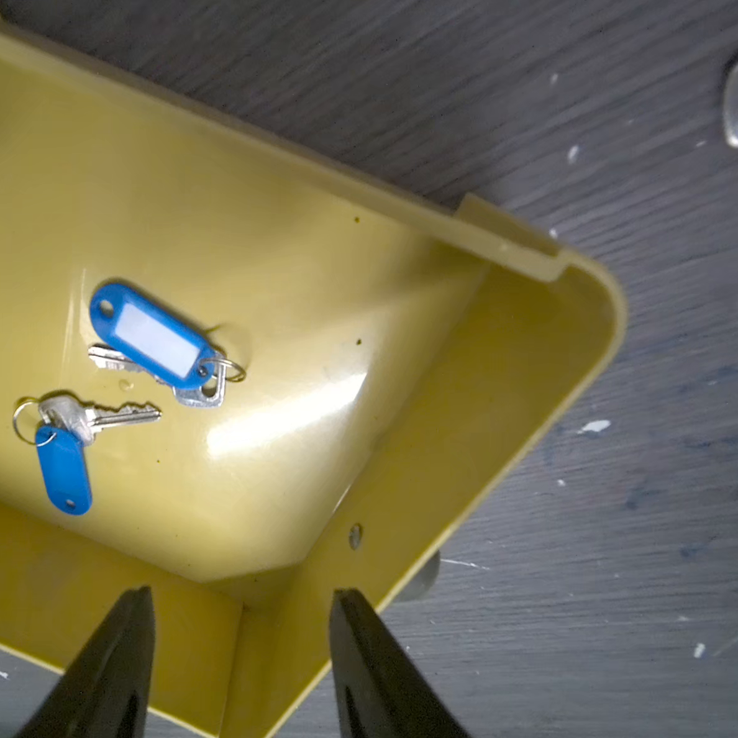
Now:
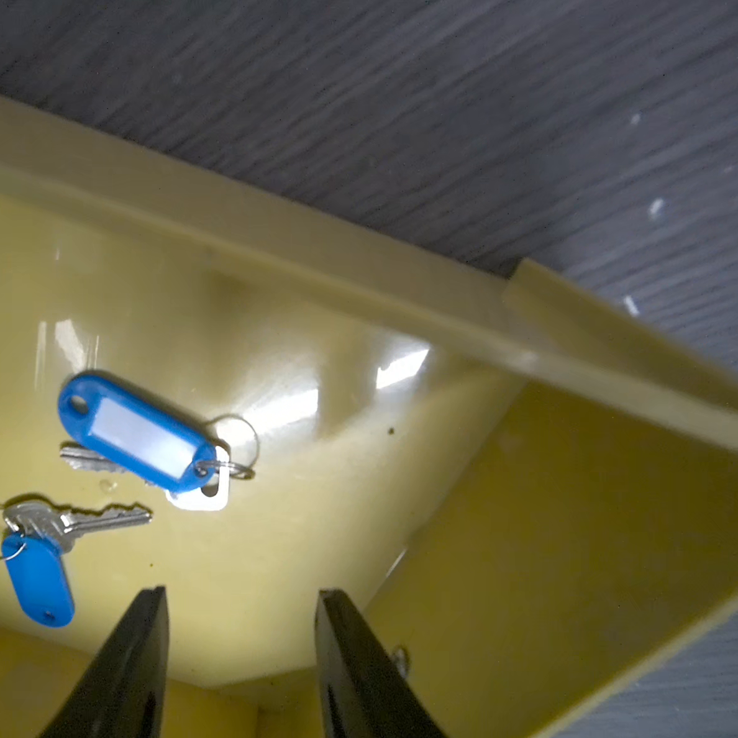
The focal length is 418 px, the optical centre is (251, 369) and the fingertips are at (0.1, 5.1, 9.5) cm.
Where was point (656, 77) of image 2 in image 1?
[570, 44]
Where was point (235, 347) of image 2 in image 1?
[231, 254]
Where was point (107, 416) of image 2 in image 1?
[128, 320]
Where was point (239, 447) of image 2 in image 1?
[234, 352]
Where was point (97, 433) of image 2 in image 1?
[120, 335]
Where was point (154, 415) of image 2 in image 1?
[166, 320]
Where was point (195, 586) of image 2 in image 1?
[194, 481]
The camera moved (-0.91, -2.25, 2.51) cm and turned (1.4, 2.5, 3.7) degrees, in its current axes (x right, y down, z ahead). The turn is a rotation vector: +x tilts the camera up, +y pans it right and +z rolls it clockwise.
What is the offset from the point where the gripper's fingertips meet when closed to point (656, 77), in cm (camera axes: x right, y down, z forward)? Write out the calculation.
Match in image 1: (570, 44)
Lens distortion: small
Corrected for the turn = (570, 44) rotated by (-1.4, -2.5, -3.7) degrees = (517, 51)
Parallax in x = 517 − 656 = -139 px
Pixels from centre = 517 − 251 = 266 px
Depth = (focal length × move right − pixels from centre × move ahead) / parallax = (418 × (-0.91) − 266 × 2.51) / (-139) = (-380.38 − 667.66) / (-139) = -1048.04 / (-139) = 7.5 cm
Right of the camera ≈ 7.3 cm
Down from the camera ≈ -4.9 cm
Offset = (right, down, depth) − fingertips = (7.3, -4.9, 7.5) − (0.1, 5.1, 9.5) = (7.2, -10.0, -2.0) cm
Would the fingertips close on that exact spot? no
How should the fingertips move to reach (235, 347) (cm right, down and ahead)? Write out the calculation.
Match in image 1: (231, 254)
Lens distortion: small, but non-square pixels can throw off triangulation
Depth by eye ≈ 10.9 cm
Right of the camera = (x − centre x) × depth / focal length = (235 − 251) × 10.9 / 418 = -0.4 cm
Down from the camera = (y − centre y) × depth / focal length = (347 − 369) × 10.9 / 418 = -0.6 cm
Offset = (right, down, depth) − fingertips = (-0.4, -0.6, 10.9) − (0.1, 5.1, 9.5) = (-0.5, -5.7, 1.4) cm
Would the fingertips close on that exact spot? no
